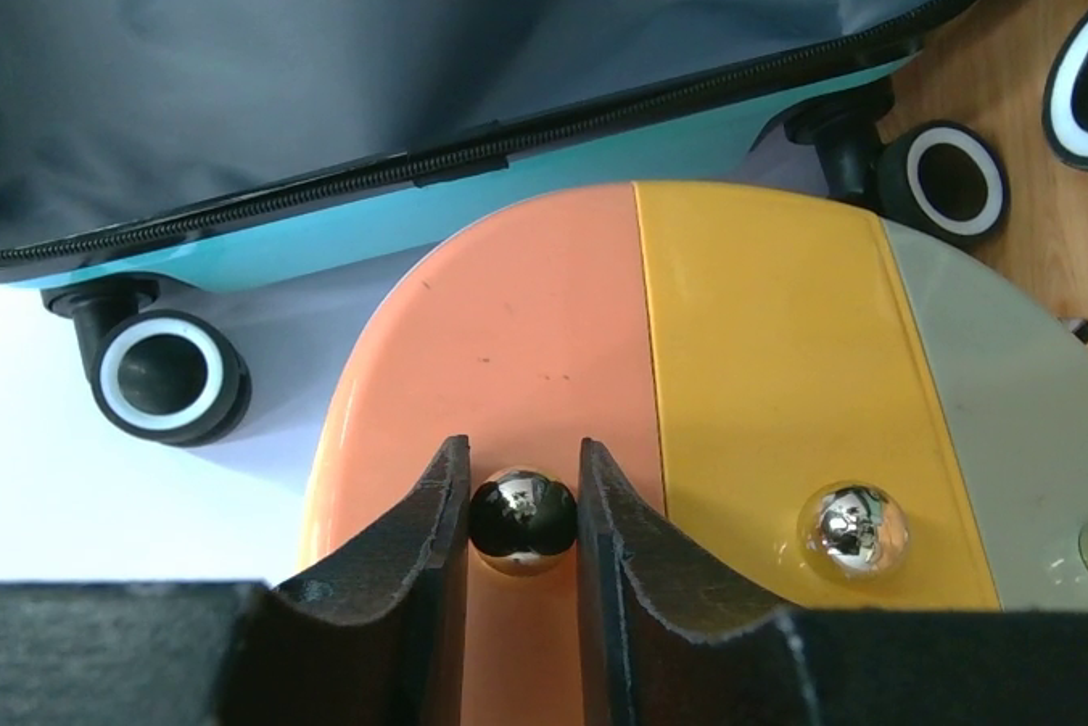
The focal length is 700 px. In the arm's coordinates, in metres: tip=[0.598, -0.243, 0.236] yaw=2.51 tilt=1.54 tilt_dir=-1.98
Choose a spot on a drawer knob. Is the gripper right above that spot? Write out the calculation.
Drawer knob: pixel (520, 519)
Spot straight below the gripper: (529, 456)
Gap right in the picture ≈ 0.019 m
Gap up in the picture ≈ -0.019 m
Picture right, in the arm's axes = (cos(yaw), sin(yaw)) = (cos(2.51), sin(2.51)) = (-0.807, 0.590)
Picture up, in the arm's axes = (-sin(yaw), cos(yaw)) = (-0.590, -0.807)
Move = gap right × picture right + gap up × picture up = 0.019 × (-0.807, 0.590) + (-0.019) × (-0.590, -0.807) = (-0.004, 0.027) m
Goal = tip + move = (0.598, -0.243) + (-0.004, 0.027) = (0.594, -0.216) m
Distance to move = √((-0.004)² + 0.027²) = 0.027 m
Lined up (within 0.02 m)? 0.027 ≥ 0.02, so no
